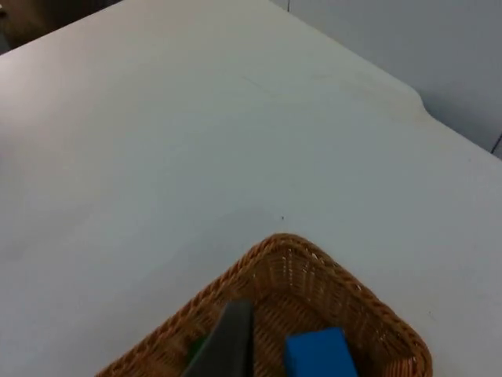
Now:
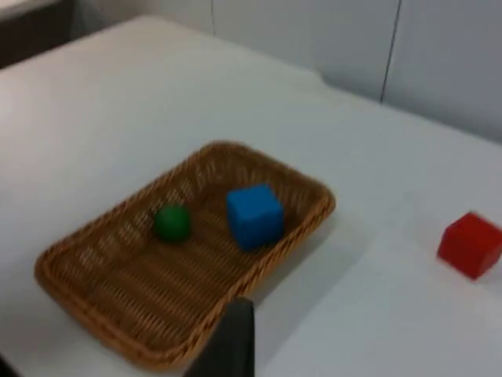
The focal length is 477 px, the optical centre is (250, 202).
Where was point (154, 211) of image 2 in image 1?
[191, 338]
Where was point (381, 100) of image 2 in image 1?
[495, 146]
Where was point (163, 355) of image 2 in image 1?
out of view
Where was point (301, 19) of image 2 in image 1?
[408, 23]
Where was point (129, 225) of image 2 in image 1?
[159, 360]
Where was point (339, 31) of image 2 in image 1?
[457, 52]
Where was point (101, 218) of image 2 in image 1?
[124, 359]
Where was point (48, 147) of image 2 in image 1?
[75, 183]
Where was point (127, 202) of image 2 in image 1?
[159, 333]
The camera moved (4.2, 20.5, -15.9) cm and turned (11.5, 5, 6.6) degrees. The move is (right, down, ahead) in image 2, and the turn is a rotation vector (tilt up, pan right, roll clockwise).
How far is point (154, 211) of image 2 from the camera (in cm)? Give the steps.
Same point in image 1: (191, 338)
Lens distortion: small
Corrected for the turn = (191, 338) rotated by (-11.5, -5, -6.6) degrees = (165, 461)
Parallax in y = 461 - 211 = 250 px
Pixels from centre = 461 - 202 = 259 px
Depth = (focal length * move down - pixels from centre * move ahead) / parallax = (477 * 20.5 - 259 * (-15.9)) / 250 = (9778.5 - (-4118.1)) / 250 = 13896.6 / 250 = 55.6 cm
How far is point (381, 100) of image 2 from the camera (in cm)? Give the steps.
Same point in image 1: (495, 146)
Lens distortion: small
Corrected for the turn = (495, 146) rotated by (-11.5, -5, -6.6) degrees = (440, 218)
Parallax in y = 218 - 100 = 118 px
Pixels from centre = 218 - 202 = 16 px
Depth = (focal length * move down - pixels from centre * move ahead) / parallax = (477 * 20.5 - 16 * (-15.9)) / 118 = (9778.5 - (-254.4)) / 118 = 10032.9 / 118 = 85.0 cm
